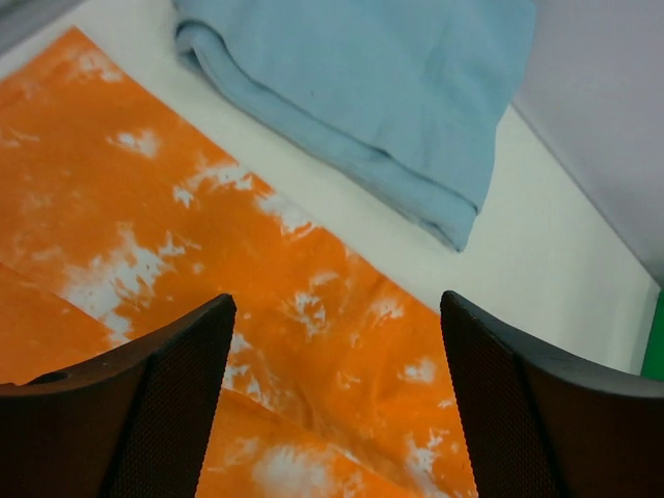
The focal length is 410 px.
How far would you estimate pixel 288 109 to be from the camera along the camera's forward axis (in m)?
0.334

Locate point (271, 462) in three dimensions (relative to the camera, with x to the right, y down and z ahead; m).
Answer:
(-0.048, 0.153, 0.291)

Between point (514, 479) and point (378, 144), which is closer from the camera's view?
point (514, 479)

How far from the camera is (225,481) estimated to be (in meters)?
0.273

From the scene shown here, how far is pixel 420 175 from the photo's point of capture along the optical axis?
0.380m

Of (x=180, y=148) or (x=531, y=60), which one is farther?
(x=531, y=60)

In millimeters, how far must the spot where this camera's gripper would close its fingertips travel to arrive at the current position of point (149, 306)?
170

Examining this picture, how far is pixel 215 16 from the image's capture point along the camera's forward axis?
286 mm

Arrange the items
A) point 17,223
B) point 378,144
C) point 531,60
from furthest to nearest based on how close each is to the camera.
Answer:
point 531,60, point 378,144, point 17,223

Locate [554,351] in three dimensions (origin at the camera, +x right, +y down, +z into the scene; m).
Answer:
(0.049, 0.023, 0.091)

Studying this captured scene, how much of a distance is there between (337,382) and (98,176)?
0.751 ft

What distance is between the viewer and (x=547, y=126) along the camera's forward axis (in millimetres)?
556

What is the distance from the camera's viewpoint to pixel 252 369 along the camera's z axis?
27.8cm

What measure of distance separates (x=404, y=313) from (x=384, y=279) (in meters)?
0.037

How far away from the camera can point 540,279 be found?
49.3cm

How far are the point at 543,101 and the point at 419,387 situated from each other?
413 mm

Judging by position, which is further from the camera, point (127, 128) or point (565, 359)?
point (127, 128)

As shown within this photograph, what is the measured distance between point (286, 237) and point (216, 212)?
0.059 metres

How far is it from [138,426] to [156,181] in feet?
0.786

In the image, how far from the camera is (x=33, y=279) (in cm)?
23.8

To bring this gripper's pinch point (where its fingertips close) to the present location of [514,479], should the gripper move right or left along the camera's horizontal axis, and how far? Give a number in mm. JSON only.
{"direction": "right", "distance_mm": 39}

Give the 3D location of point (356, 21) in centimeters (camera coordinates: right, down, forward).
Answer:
(1.7, -21.0, 37.0)

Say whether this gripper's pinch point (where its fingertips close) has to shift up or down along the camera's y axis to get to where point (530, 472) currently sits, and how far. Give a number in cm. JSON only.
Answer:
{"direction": "down", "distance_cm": 2.4}

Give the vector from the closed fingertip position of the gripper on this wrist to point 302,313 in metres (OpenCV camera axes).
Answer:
(-0.026, 0.032, 0.174)

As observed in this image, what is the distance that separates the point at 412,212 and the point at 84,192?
265 millimetres

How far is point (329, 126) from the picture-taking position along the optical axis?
345 mm

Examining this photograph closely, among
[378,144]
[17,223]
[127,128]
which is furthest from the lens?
[378,144]
